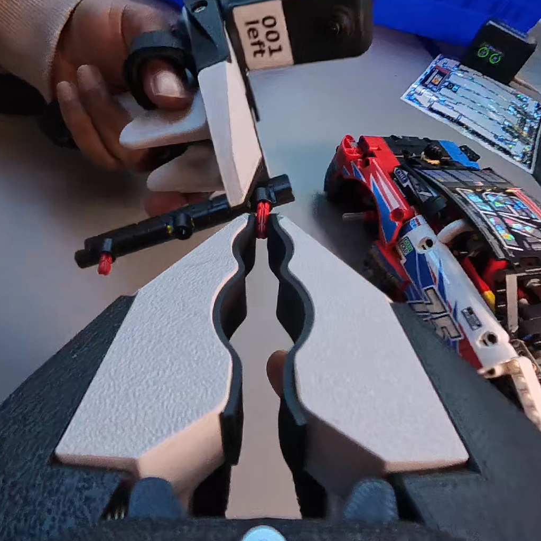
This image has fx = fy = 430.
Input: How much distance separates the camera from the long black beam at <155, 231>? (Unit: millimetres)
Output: The camera is 156 millimetres from the long black beam at <155, 231>.
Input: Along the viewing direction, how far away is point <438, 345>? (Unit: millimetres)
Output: It's 85 millimetres away.
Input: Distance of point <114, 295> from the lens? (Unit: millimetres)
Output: Around 223 millimetres.
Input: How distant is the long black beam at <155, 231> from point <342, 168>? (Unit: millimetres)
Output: Estimated: 184 millimetres.
